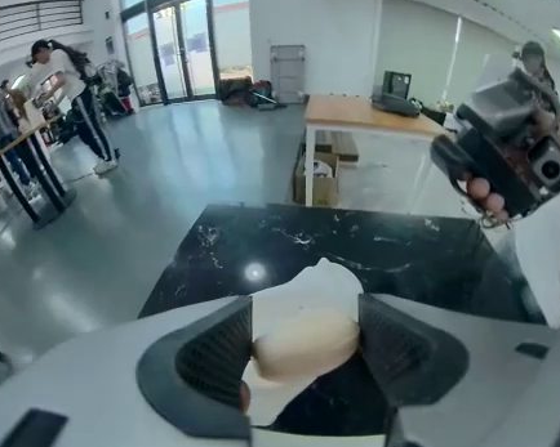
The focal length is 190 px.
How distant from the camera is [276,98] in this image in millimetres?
3275

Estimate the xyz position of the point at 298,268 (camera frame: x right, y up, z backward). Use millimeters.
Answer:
(24, -59, -251)

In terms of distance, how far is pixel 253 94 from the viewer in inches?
122.32

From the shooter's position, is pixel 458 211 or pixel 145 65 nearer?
pixel 458 211

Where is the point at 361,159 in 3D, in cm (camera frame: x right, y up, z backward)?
(94.3, 74.1, -203.6)

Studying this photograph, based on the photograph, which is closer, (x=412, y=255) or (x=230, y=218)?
(x=412, y=255)

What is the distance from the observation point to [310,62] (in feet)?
8.885

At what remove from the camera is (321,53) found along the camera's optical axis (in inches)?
100.69

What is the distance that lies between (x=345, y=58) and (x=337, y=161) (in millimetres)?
2574

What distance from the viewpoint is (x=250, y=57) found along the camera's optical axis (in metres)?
3.001

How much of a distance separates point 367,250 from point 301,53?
12.525 ft

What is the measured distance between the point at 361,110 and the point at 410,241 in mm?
1323

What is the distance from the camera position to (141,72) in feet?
11.343

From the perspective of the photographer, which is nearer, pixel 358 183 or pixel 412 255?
pixel 412 255

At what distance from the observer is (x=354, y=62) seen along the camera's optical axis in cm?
254.3

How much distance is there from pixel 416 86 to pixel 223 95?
12.478ft

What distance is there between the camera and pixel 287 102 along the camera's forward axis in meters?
3.328

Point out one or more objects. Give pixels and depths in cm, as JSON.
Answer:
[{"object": "black marble table", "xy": [404, 249], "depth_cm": 25.3}]
